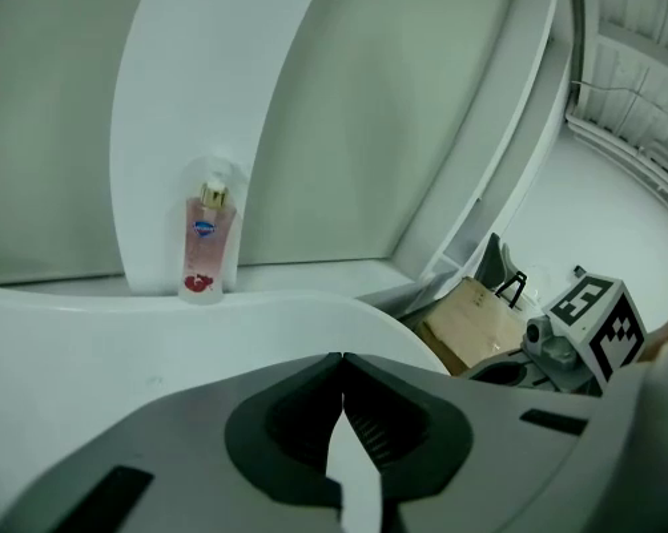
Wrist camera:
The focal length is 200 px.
Compared with point (182, 144), is point (230, 313) closer to the camera? (Y/N) N
Camera distance of the bottle located at (208, 245)? ~270 millimetres
If you measured from the camera, how much farther would point (421, 165) be than point (423, 336)? ~196 millimetres
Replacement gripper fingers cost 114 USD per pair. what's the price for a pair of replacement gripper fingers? 114 USD
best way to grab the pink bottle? gently around its body
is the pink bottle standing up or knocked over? The pink bottle is standing upright.
Checking: how far is point (252, 209) from my camera right now? ~479 millimetres
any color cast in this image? yes, a greenish tint
